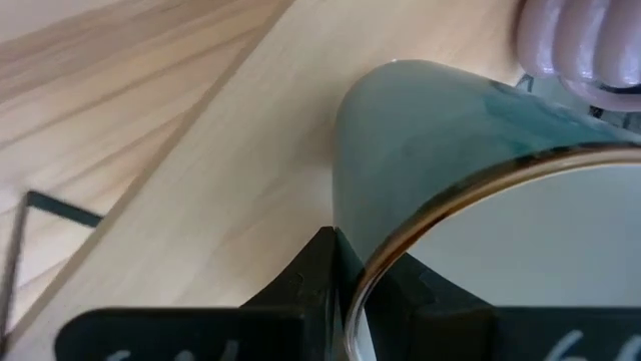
Input: i need the depth for the spot at pixel (364, 325)
Reply in plain English.
Output: The depth is 8.6cm.
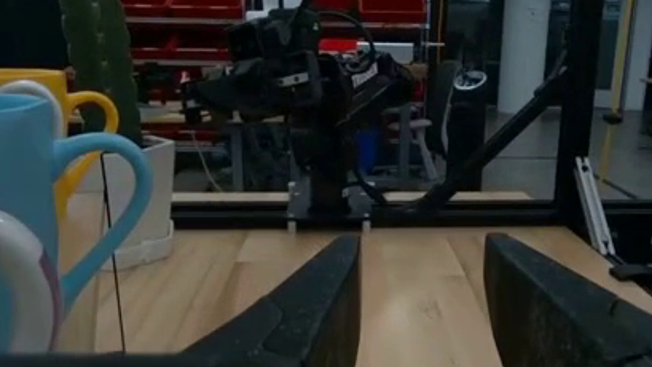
Input: i need the depth for the spot at pixel (381, 295)
Reply in plain English.
Output: The depth is 56.2cm.
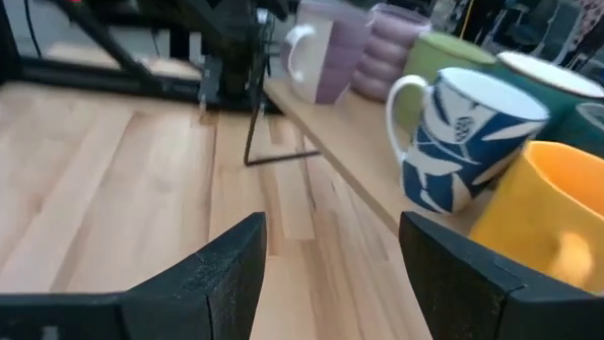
Input: i need the depth for the spot at pixel (41, 27)
Reply in plain English.
Output: The depth is 62.6cm.
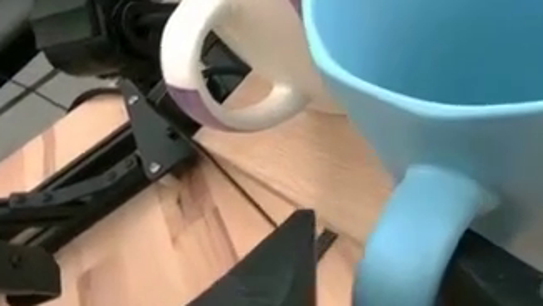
Input: i need the depth for the spot at pixel (239, 25)
Reply in plain English.
Output: The depth is 16.9cm.
